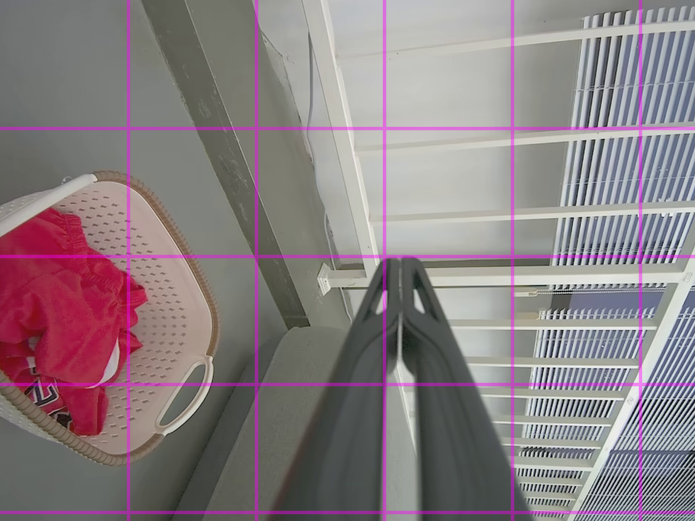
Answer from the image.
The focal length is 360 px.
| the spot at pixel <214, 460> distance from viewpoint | 61.0 cm. |
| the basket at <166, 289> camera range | 51.6 cm. |
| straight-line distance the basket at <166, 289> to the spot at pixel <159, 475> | 32.1 cm. |
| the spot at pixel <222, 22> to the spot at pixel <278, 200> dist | 36.3 cm. |
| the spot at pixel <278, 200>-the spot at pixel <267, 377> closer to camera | The spot at pixel <267, 377>. |
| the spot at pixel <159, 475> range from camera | 59.3 cm. |
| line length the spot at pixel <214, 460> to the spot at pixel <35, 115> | 55.8 cm. |
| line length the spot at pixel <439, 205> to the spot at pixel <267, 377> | 72.5 cm. |
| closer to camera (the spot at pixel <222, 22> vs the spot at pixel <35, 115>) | The spot at pixel <35, 115>. |
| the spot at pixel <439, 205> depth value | 110.4 cm. |
